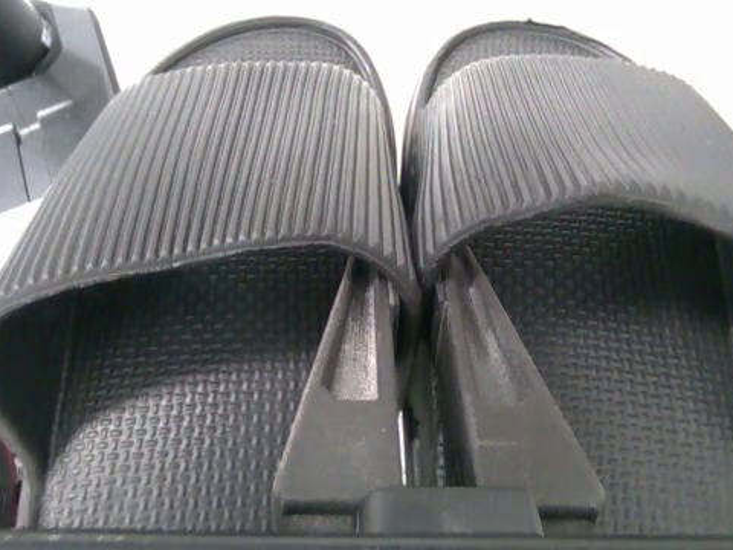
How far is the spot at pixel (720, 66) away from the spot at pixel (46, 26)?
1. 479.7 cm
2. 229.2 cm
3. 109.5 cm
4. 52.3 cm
4.

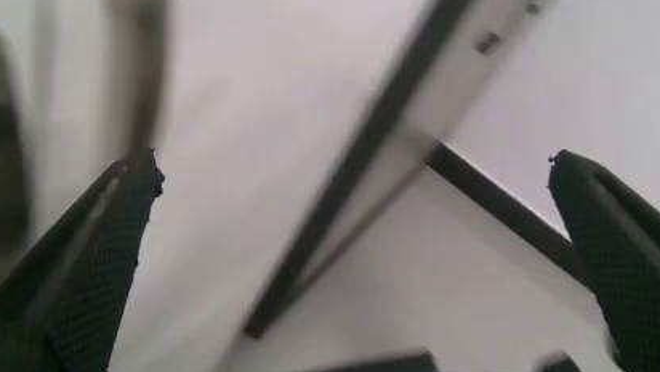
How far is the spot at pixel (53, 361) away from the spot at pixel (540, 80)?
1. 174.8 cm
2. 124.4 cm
2.

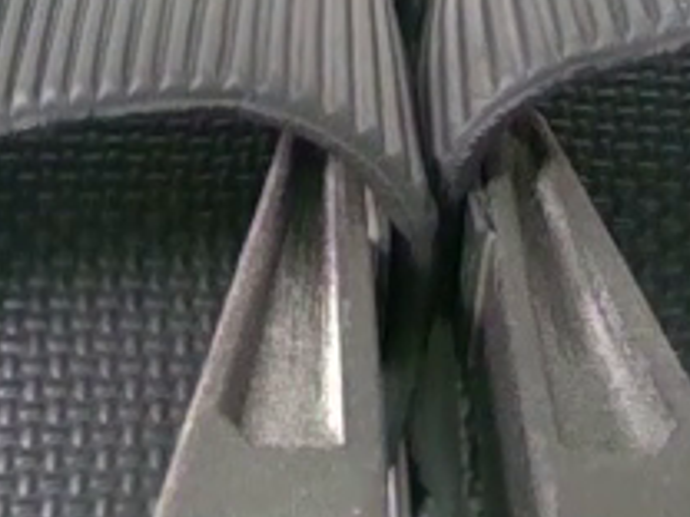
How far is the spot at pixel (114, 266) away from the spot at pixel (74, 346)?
0.9 cm

